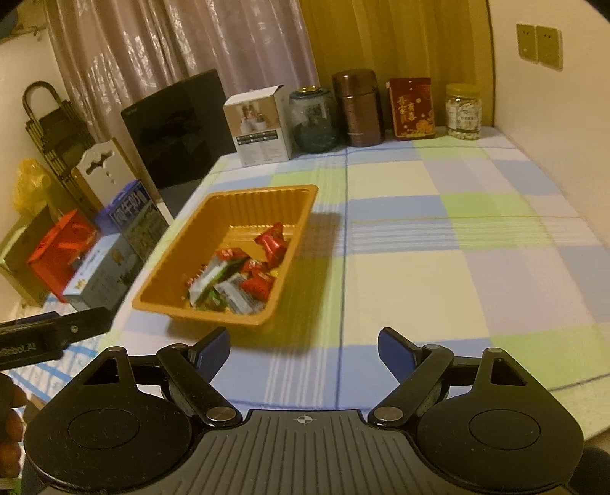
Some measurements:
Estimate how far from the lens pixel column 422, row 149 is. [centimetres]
Roughly 60.6 cm from the viewpoint.
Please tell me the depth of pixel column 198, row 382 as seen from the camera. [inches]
2.8 in, roughly.
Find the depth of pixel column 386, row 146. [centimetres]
About 65.4 cm from the camera.
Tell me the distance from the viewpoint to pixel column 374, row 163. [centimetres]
I'd estimate 59.9 cm.
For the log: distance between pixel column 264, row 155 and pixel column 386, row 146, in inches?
Around 12.4 in, point to point.
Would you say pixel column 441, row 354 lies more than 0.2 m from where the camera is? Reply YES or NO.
NO
